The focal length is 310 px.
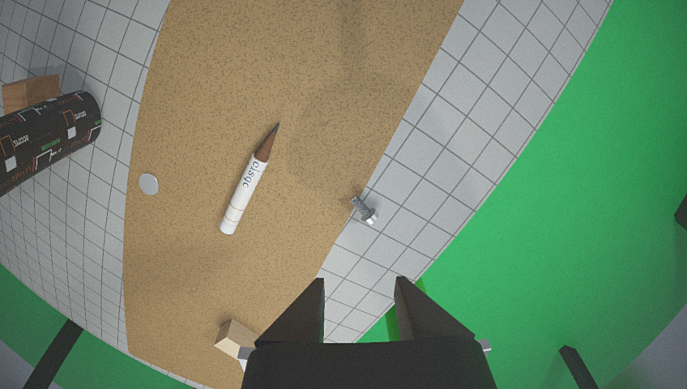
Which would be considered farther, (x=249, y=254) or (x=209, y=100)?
(x=249, y=254)

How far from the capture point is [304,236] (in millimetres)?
280

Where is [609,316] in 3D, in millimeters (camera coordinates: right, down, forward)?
(2083, 954, 1692)

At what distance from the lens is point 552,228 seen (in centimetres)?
128.4

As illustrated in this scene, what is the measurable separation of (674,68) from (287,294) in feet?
6.821

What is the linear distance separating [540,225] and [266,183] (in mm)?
1431

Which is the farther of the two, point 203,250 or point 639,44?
point 639,44

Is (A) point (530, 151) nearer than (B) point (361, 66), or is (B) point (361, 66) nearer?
(B) point (361, 66)

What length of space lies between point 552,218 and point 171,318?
1.522 m

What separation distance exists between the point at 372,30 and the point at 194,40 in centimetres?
13.6

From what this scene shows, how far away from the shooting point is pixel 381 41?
0.210 metres

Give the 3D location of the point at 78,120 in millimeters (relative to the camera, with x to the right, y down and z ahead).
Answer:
(-218, -61, 189)

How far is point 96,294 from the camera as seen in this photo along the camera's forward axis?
12.64 inches

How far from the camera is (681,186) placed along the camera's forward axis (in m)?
1.210

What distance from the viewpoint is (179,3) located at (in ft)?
0.618

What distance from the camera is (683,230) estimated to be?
54.32 inches

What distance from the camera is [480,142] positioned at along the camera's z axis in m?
0.245

